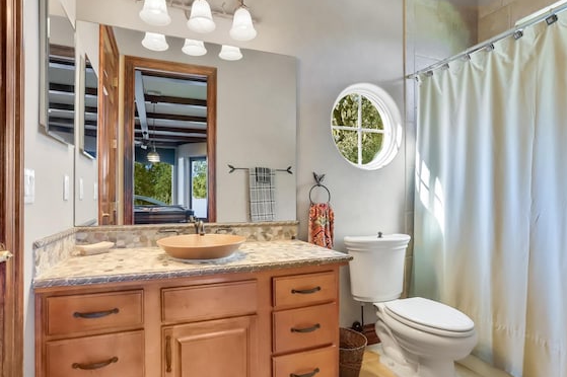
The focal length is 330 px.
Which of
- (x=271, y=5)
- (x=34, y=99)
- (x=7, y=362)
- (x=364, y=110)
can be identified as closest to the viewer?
(x=7, y=362)

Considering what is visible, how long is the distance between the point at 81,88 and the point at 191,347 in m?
1.37

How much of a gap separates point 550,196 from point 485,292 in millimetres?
683

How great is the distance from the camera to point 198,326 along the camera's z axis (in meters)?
1.43

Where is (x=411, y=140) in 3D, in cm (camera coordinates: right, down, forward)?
(98, -37, 258)

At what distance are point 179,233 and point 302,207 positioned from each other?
81 cm

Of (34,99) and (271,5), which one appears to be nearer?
(34,99)

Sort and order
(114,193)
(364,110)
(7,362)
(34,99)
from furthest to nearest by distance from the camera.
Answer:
(364,110)
(114,193)
(34,99)
(7,362)

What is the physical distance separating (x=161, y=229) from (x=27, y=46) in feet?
3.53

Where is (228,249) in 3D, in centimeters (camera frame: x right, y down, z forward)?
(-26, 29, 156)

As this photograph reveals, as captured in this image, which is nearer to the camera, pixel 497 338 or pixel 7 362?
pixel 7 362

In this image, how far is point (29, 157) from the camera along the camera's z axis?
1151mm

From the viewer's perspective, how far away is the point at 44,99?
129 centimetres

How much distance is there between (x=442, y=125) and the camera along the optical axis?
234cm

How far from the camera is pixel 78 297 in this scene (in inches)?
50.0

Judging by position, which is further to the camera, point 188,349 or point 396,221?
point 396,221

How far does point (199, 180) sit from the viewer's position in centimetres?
198

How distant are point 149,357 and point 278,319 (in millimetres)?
573

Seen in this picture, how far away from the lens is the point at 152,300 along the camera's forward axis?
1.37m

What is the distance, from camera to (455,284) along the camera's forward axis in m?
2.21

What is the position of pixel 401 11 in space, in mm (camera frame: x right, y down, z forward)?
(896, -1349, 2556)

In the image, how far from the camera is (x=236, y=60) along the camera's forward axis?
6.75 feet

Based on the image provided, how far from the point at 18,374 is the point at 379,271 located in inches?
73.7
